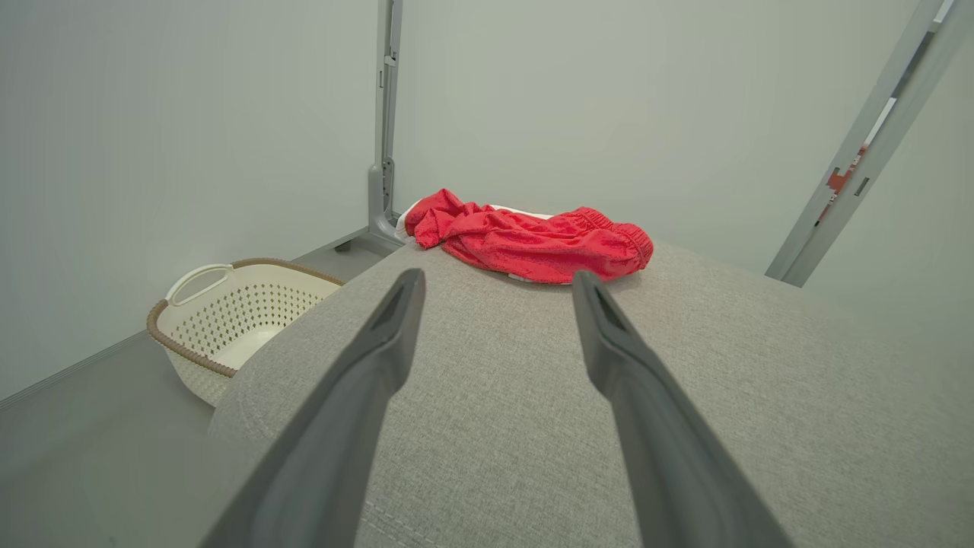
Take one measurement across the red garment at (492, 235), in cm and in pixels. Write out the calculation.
Actual size: about 28.1 cm
Endpoints: (404, 224), (650, 256)
Apparent size = sqrt((650 - 404)^2 + (256 - 224)^2) = 248 px
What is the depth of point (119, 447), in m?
0.47
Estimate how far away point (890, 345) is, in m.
0.38
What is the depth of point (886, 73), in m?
0.57
